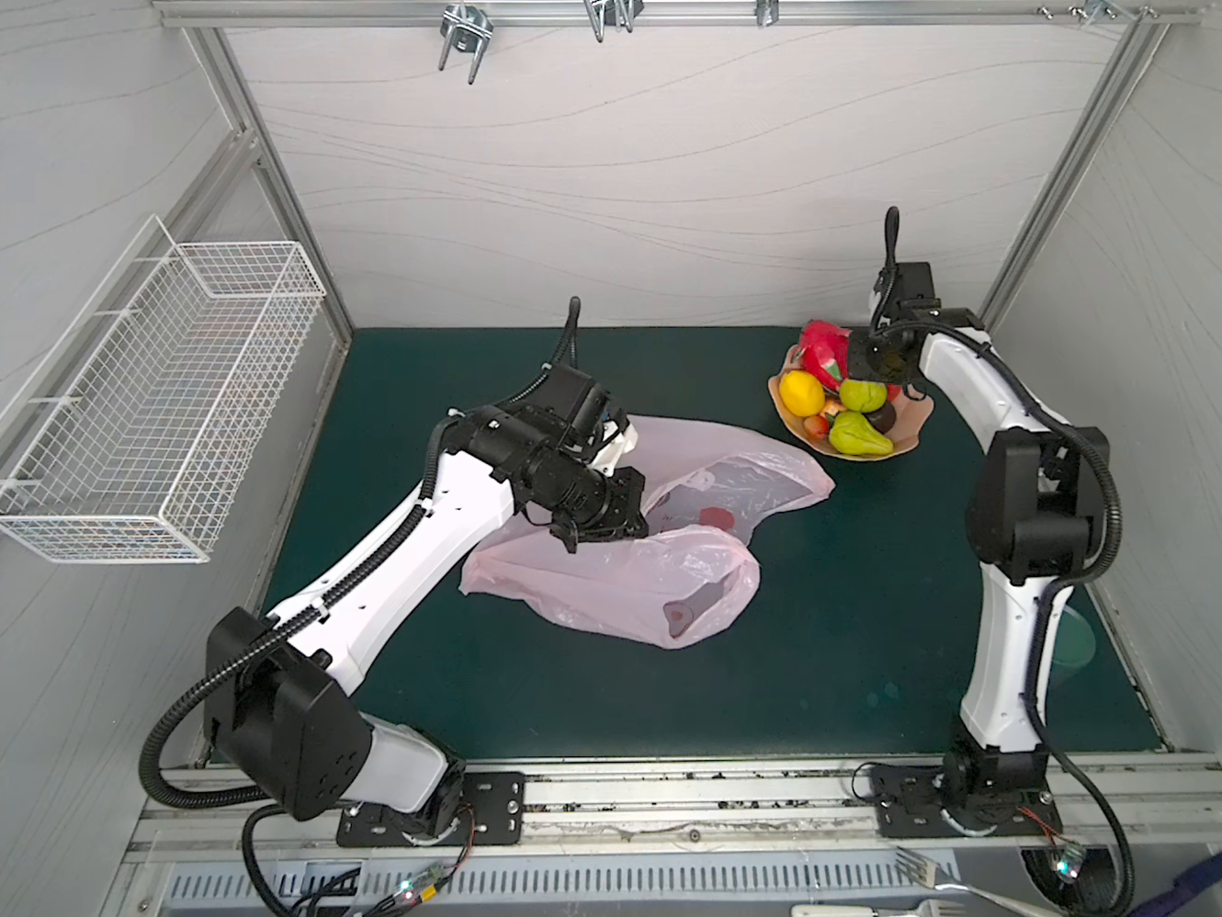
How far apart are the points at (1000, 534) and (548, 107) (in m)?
0.777
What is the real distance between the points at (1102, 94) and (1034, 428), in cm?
63.4
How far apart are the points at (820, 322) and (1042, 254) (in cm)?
40.2
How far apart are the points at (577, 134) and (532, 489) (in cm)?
62.6
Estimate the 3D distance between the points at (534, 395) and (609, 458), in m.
0.123
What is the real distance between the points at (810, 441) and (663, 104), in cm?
53.8
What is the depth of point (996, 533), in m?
0.596
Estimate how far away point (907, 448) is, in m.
1.000
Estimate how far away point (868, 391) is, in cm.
101.3
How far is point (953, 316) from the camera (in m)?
0.754
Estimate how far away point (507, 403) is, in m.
0.628
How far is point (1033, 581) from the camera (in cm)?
60.0
